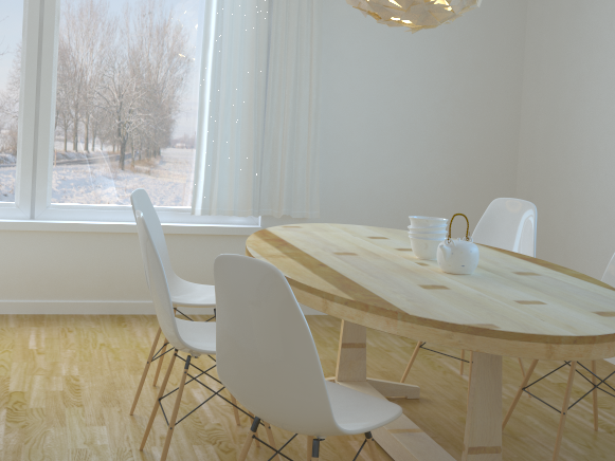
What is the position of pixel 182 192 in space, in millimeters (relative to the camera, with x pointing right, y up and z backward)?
(-763, 229, -5695)

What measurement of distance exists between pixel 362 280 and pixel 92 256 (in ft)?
9.19

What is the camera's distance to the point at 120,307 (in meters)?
5.59

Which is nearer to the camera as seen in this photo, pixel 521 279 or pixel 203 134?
pixel 521 279

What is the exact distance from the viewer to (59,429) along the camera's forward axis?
3.64m

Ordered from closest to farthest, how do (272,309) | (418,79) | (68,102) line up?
1. (272,309)
2. (68,102)
3. (418,79)

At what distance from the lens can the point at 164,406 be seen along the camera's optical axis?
3.99 metres

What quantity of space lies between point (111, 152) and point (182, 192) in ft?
1.63

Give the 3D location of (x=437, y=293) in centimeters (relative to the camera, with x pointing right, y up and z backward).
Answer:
(40, -19, -297)

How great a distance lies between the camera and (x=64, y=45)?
212 inches

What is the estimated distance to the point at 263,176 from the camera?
222 inches

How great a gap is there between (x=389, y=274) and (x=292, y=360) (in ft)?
3.22

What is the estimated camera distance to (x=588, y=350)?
2.54 metres

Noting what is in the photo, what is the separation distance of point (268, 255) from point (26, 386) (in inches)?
54.3

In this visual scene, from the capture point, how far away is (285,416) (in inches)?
95.9

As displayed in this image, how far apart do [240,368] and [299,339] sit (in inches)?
9.9

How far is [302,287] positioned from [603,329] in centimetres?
91

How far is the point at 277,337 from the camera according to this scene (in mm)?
2351

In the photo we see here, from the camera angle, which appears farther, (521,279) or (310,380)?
(521,279)

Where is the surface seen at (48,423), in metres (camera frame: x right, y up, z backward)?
(-1.01, -0.75, -3.70)

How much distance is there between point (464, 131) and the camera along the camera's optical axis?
6052mm

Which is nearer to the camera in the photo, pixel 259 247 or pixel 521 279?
pixel 521 279

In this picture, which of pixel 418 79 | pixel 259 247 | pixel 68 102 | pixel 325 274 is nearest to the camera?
pixel 325 274
